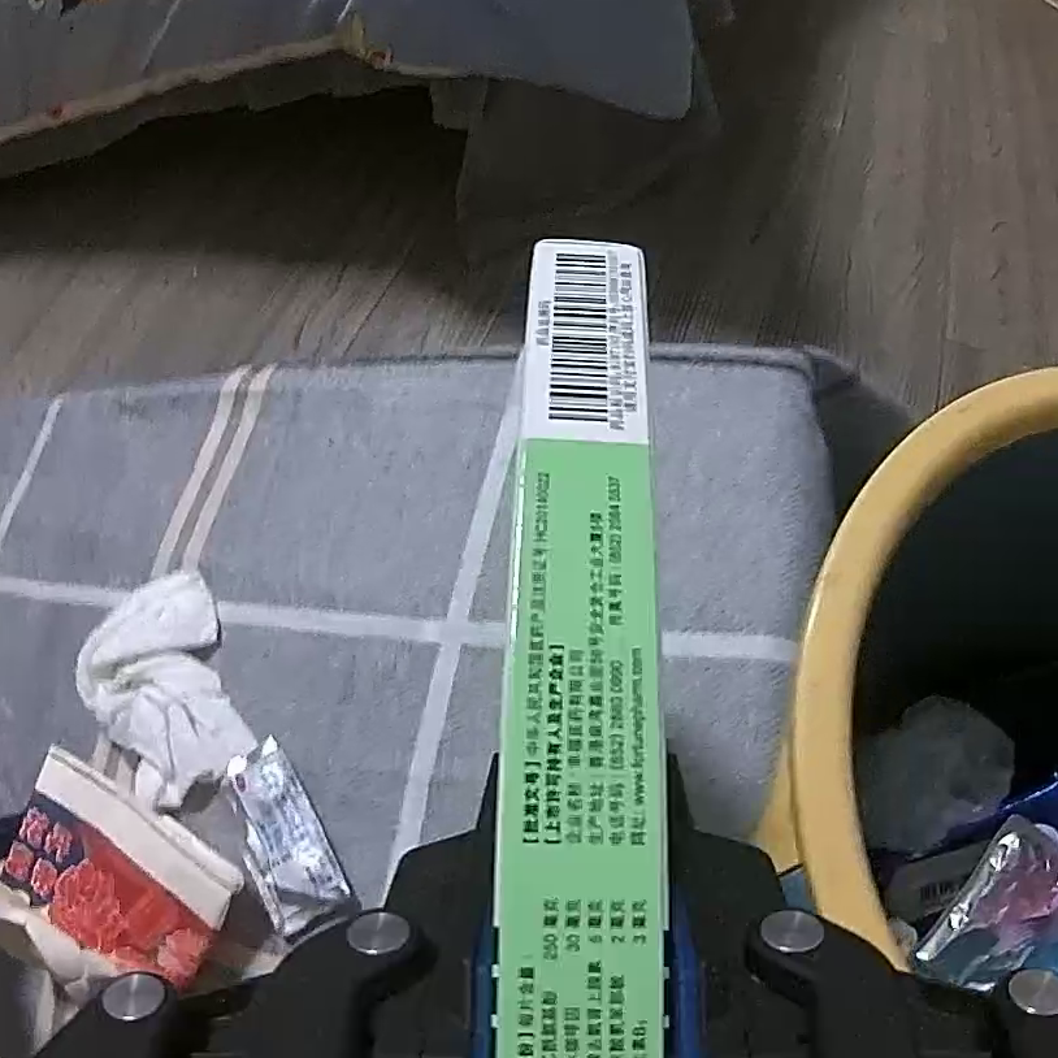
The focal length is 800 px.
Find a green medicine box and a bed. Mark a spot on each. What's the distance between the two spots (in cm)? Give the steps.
Green medicine box: at (590, 650), depth ≈ 9.4 cm
Bed: at (180, 0), depth ≈ 50.3 cm
Difference across the image ≈ 64.9 cm
Depth difference = 50.3 - 9.4 = 40.9 cm
Distance = sqrt(difference across the image^2 + depth difference^2) = sqrt(64.9^2 + 40.9^2) = 76.7 cm
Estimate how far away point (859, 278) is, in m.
0.61
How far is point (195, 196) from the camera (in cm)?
80.5
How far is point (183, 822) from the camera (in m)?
0.24
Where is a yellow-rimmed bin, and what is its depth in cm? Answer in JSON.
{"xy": [857, 573], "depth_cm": 20.7}
